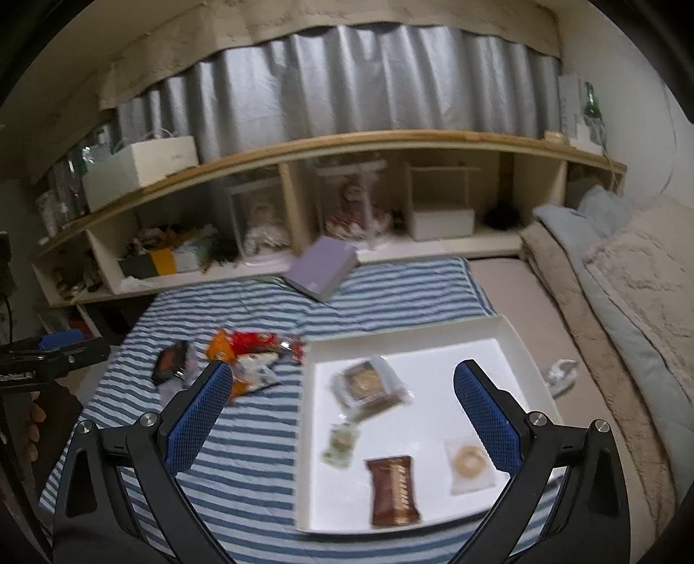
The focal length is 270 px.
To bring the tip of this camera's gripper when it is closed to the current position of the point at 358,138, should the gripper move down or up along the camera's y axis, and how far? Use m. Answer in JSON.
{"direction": "up", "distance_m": 0.314}

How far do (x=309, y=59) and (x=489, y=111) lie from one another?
58.6cm

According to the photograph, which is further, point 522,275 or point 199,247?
point 199,247

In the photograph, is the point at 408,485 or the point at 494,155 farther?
the point at 494,155

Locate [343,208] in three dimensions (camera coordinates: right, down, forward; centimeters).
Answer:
(0.5, -19.3, 66.2)

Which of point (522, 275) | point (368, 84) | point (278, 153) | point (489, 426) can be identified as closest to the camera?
point (489, 426)

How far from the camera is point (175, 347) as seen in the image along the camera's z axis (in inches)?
15.34

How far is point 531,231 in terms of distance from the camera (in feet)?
1.63

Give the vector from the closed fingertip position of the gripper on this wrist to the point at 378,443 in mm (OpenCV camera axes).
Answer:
(44, 157, 155)

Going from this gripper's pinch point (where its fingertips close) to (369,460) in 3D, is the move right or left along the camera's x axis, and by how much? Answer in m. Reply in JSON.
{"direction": "right", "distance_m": 0.032}

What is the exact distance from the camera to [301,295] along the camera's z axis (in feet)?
1.73

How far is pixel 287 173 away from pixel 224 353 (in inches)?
14.12

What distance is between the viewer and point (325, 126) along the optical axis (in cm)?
69.5

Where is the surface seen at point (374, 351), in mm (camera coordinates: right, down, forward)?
(49, 100, 391)

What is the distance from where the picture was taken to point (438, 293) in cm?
48.7

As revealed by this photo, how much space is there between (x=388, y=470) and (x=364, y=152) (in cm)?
58.9

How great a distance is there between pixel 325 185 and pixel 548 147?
577 mm

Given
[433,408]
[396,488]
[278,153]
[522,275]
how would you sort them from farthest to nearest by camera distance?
1. [522,275]
2. [278,153]
3. [433,408]
4. [396,488]

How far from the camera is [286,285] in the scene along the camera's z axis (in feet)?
1.82

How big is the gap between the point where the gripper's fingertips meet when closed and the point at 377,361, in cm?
24.0

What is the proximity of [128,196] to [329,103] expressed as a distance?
0.62 m

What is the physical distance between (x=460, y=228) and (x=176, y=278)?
800mm

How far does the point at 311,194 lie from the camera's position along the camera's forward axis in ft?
2.06

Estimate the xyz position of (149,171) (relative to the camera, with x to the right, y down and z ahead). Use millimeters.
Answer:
(-481, -286, 499)

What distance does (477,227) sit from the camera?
688mm

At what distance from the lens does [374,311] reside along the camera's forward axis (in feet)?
1.56

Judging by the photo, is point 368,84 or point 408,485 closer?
point 408,485
